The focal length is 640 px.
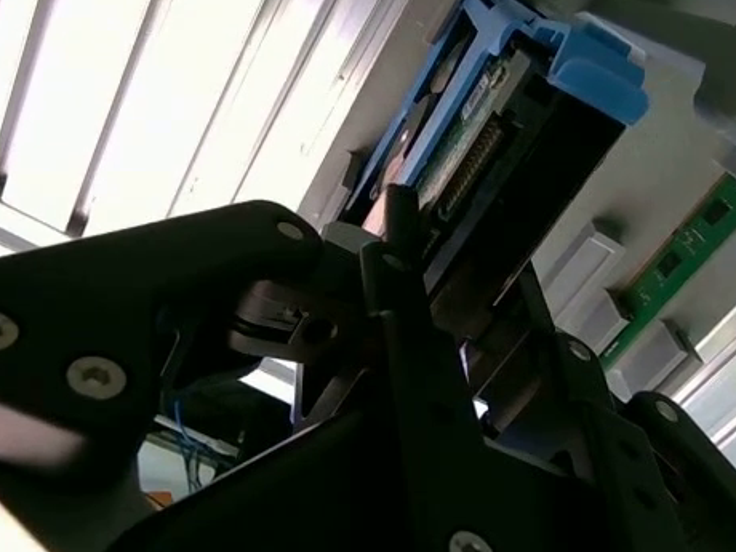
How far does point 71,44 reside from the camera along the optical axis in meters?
0.27

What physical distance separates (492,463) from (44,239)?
0.984 ft

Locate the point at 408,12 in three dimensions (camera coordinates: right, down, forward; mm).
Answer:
(16, -104, 251)

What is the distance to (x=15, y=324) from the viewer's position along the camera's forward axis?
0.236 feet

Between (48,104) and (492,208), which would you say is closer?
(492,208)

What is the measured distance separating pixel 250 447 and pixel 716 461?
3.737 ft

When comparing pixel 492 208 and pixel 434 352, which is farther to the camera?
pixel 492 208

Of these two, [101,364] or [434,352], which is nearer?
[101,364]

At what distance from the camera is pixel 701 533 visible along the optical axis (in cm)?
9.8

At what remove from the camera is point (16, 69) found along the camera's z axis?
279 mm

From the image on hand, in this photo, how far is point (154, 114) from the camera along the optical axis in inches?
11.18

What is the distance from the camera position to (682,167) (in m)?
0.27

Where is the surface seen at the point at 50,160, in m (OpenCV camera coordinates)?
(-0.146, -0.053, 0.299)

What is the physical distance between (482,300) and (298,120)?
17.3 cm

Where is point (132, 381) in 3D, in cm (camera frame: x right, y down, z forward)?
(-2.6, 1.2, 7.1)

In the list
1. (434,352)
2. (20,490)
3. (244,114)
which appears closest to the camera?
(20,490)

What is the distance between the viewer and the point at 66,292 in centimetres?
7.9

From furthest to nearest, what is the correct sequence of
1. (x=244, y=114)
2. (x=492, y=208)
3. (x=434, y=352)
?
(x=244, y=114) → (x=492, y=208) → (x=434, y=352)

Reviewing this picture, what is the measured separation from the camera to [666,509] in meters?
0.08

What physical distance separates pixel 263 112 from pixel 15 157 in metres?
0.12

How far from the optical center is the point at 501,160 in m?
0.12

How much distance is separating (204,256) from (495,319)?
0.07m

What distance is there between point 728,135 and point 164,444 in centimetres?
135.1
